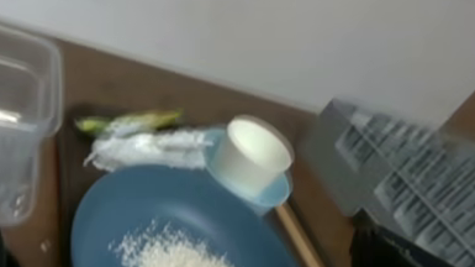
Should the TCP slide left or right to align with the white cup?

right

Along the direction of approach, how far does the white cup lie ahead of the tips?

263 mm

